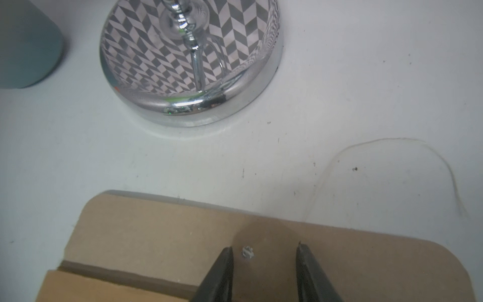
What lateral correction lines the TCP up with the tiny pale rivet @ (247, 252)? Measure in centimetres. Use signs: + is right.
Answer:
-0.7
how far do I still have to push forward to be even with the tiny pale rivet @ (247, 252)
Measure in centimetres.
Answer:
0.7
